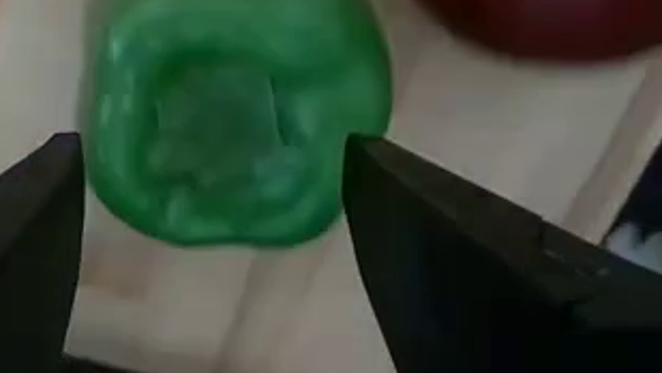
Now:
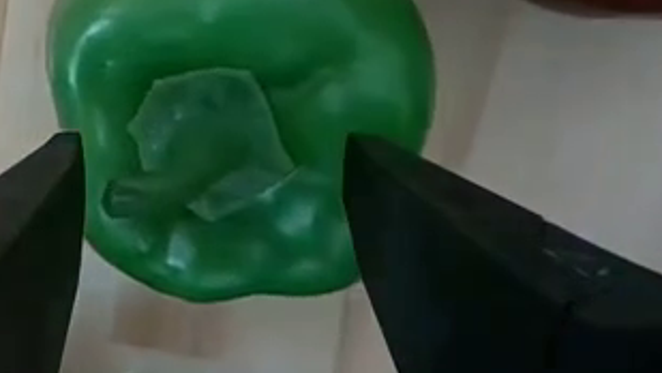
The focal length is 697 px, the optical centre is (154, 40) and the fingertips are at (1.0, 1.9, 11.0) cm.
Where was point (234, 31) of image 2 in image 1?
[253, 37]
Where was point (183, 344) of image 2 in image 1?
[114, 281]
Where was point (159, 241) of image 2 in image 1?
[161, 197]
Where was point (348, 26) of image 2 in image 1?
[339, 46]
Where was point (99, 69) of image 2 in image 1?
[139, 51]
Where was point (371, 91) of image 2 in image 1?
[350, 94]
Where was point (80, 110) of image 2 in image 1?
[116, 81]
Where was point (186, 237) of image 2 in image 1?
[185, 195]
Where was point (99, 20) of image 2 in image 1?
[144, 11]
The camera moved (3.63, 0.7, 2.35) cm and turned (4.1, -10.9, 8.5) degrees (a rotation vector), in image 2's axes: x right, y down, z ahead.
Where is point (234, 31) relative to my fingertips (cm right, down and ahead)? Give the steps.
Same point in image 1: (253, 37)
Lens distortion: small
Without the rotation = (253, 37) rotated by (-4.1, 10.9, -8.5) degrees = (396, 62)
Shift in x = 396 - 234 = 162 px
Pixels from centre = 396 - 154 = 242 px
Depth = (focal length * move right - pixels from centre * move ahead) / shift = (697 * 3.63 - 242 * 2.35) / 162 = (2530.11 - 568.7) / 162 = 1961.41 / 162 = 12.1 cm
Right of the camera = (x - centre x) * depth / focal length = (234 - 154) * 12.1 / 697 = 1.4 cm
Down from the camera = (y - centre y) * depth / focal length = (31 - 40) * 12.1 / 697 = -0.2 cm
From the fingertips = (right, down, depth) - fingertips = (1.4, -0.2, 12.1) - (1.0, 1.9, 11.0) = (0.4, -2.1, 1.1) cm
Is that point where the fingertips would close? no
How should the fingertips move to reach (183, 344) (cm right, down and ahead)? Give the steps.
Same point in image 1: (114, 281)
Lens distortion: small
Without the rotation = (114, 281) rotated by (-4.1, 10.9, -8.5) degrees = (289, 335)
Shift in x = 289 - 183 = 106 px
Pixels from centre = 289 - 154 = 135 px
Depth = (focal length * move right - pixels from centre * move ahead) / shift = (697 * 3.63 - 135 * 2.35) / 106 = (2530.11 - 317.25) / 106 = 2212.86 / 106 = 20.9 cm
Right of the camera = (x - centre x) * depth / focal length = (183 - 154) * 20.9 / 697 = 0.9 cm
Down from the camera = (y - centre y) * depth / focal length = (344 - 40) * 20.9 / 697 = 9.1 cm
From the fingertips = (right, down, depth) - fingertips = (0.9, 9.1, 20.9) - (1.0, 1.9, 11.0) = (-0.1, 7.2, 9.9) cm
Is that point where the fingertips would close? no
